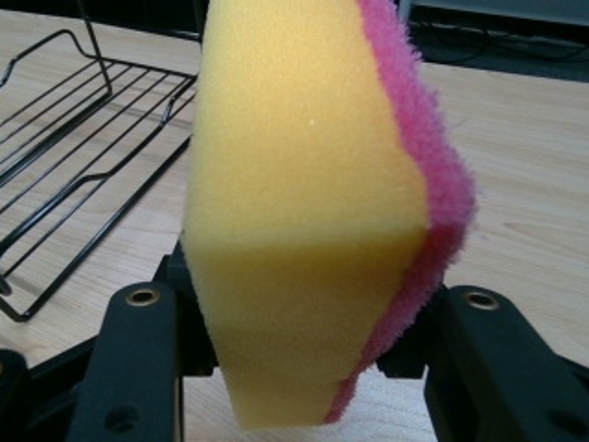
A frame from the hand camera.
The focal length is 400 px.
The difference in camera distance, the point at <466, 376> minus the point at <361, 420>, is -10.6 centimetres.
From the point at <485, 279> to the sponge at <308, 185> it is 20.6 centimetres.
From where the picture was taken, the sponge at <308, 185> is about 3.5 centimetres away.
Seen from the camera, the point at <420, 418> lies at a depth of 16.9 centimetres.
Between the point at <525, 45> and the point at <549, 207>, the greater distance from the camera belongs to the point at <525, 45>.
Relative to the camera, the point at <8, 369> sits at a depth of 5.5 centimetres.
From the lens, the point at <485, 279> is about 21.4 centimetres away.
